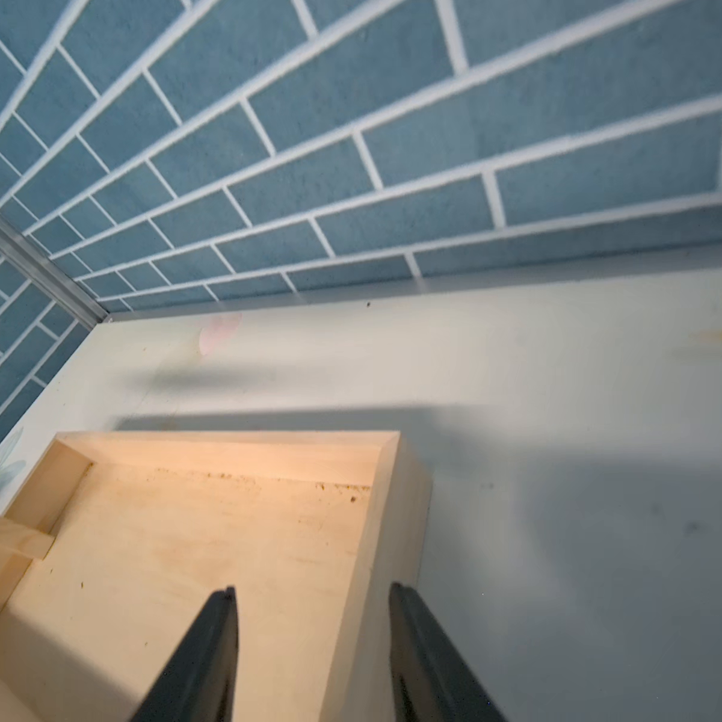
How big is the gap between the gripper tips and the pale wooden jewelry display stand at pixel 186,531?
0.167m in a straight line.
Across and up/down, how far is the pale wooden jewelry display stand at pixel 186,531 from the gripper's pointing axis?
It's 0.070m left and 0.099m down in the gripper's frame.
